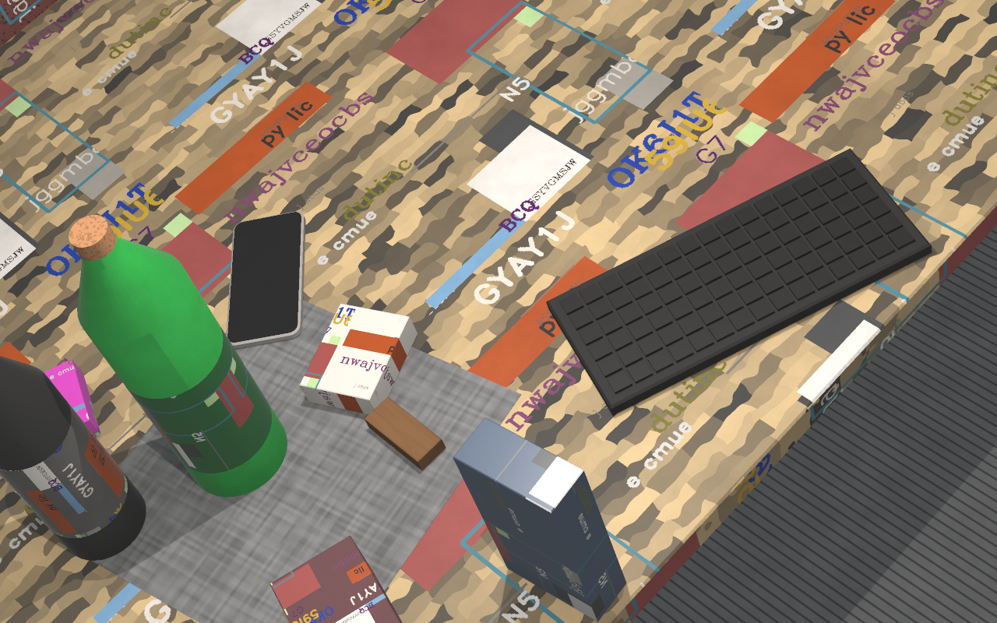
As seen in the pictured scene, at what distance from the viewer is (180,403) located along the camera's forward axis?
52.46 inches

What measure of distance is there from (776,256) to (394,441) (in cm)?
35.8

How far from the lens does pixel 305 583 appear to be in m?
1.302

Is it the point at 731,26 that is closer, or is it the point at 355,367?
the point at 355,367

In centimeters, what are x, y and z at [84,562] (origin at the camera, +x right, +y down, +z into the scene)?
(-35.1, 21.3, 144.3)

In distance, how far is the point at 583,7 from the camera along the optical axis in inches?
66.81

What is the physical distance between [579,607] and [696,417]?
192 mm

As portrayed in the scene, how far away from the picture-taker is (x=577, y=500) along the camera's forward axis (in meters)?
1.189

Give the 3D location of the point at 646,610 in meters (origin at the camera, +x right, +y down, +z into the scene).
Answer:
(0.180, 0.364, 2.075)

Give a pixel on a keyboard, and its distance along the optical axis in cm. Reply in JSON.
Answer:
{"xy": [735, 279], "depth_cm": 143.6}

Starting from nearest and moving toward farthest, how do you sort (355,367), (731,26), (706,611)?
(355,367) < (731,26) < (706,611)

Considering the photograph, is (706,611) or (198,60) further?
(706,611)

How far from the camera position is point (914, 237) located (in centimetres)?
142.2

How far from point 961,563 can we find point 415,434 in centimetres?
87.8

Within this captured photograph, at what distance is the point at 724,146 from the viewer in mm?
1547

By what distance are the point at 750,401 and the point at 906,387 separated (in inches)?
33.50

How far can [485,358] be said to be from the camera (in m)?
1.470

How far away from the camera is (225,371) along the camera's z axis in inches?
53.07
